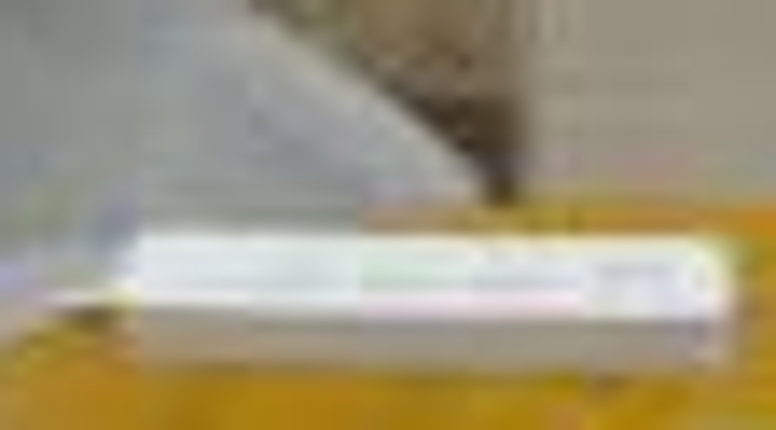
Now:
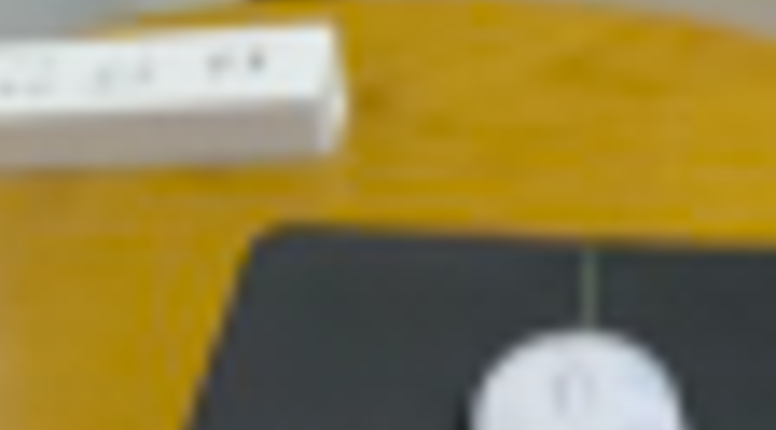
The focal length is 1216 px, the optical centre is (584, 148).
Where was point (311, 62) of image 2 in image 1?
[707, 278]
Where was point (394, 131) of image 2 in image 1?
[771, 345]
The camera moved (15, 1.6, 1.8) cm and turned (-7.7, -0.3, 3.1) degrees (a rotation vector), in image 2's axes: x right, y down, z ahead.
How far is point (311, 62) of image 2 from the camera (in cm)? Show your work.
In image 1: (707, 278)
Lens distortion: small
With the camera's turn undone = (707, 278) rotated by (7.7, 0.3, -3.1) degrees = (715, 107)
Shift in x = 715 - 311 = 404 px
Pixels from centre = 715 - 584 = 131 px
Depth = (focal length * move right - pixels from centre * move ahead) / shift = (1216 * 15 - 131 * 1.8) / 404 = (18240 - 235.8) / 404 = 18004.2 / 404 = 44.6 cm
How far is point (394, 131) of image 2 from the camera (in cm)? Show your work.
In image 1: (771, 345)
Lens distortion: small
With the camera's turn undone = (771, 345) rotated by (7.7, 0.3, -3.1) degrees = (781, 170)
Shift in x = 781 - 394 = 387 px
Pixels from centre = 781 - 584 = 197 px
Depth = (focal length * move right - pixels from centre * move ahead) / shift = (1216 * 15 - 197 * 1.8) / 387 = (18240 - 354.6) / 387 = 17885.4 / 387 = 46.2 cm
